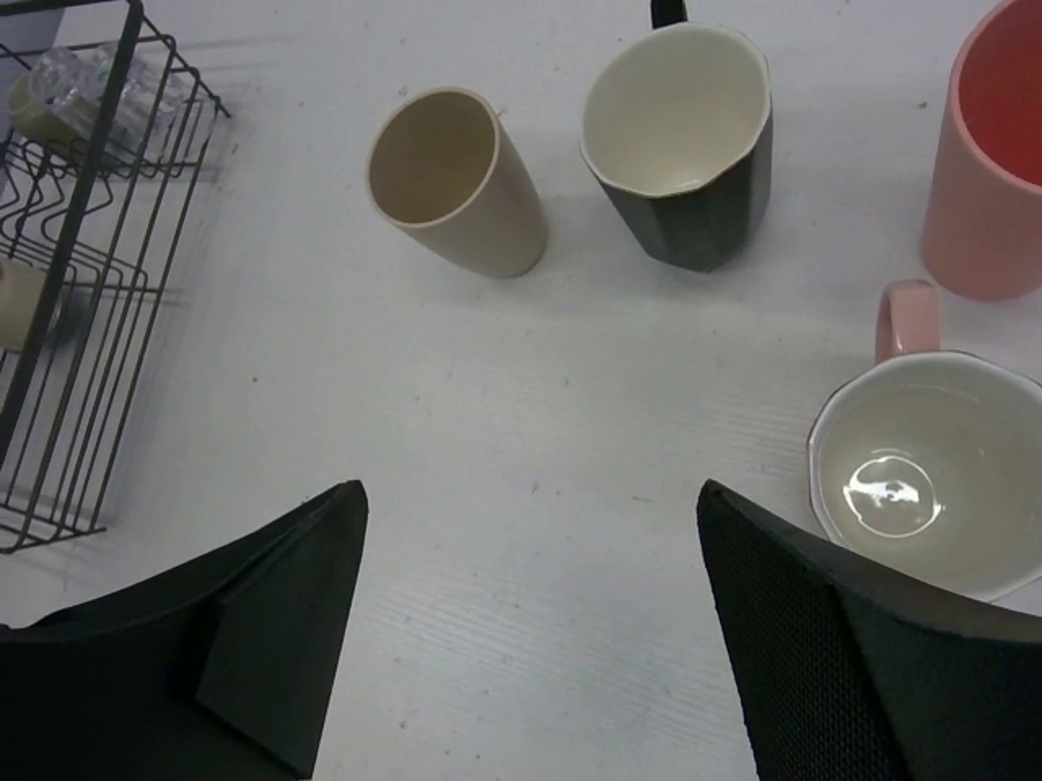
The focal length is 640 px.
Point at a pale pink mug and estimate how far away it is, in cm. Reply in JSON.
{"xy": [982, 236], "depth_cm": 25.2}
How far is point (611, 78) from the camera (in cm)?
28.9
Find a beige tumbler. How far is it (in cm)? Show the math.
Pixel: (450, 183)
Edge pixels: (404, 105), (501, 278)
Size in the image = sqrt((501 - 404)**2 + (278 - 105)**2) = 198 px
Actual size ~ 11.0 cm
Distance = focal length * actual size / size in the image = 640 * 11.0 / 198 = 35.6 cm
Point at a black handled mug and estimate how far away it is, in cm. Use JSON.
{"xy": [678, 126], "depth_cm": 28.8}
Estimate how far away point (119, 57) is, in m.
0.423
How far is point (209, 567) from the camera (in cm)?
9.0
